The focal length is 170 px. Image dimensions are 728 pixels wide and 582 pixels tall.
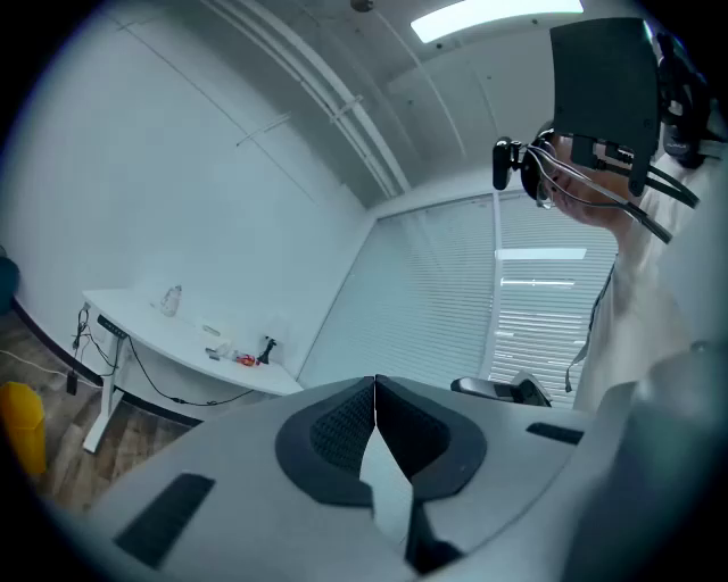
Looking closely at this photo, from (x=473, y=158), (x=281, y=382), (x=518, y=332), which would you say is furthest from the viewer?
(x=473, y=158)

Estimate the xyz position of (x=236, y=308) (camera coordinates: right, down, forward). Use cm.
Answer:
(-95.9, 12.9, 105.1)

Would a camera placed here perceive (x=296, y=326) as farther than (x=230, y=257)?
Yes

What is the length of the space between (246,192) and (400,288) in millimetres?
1347

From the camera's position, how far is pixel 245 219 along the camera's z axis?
41.94 inches

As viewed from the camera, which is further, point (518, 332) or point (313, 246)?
point (313, 246)

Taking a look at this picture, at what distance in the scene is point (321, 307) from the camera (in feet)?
4.82

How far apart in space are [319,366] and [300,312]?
49.1cm

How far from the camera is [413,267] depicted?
43.97 inches

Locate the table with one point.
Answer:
(171, 330)

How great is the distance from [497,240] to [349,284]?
108.9cm

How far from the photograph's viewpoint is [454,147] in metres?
1.49

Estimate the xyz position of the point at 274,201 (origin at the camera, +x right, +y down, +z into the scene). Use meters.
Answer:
(-0.777, -0.718, 1.208)

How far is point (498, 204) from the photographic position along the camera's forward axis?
90.7 centimetres

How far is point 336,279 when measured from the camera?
5.108ft

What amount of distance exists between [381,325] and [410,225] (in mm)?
850

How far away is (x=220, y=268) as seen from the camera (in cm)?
96.8

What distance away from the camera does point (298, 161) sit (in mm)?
1310
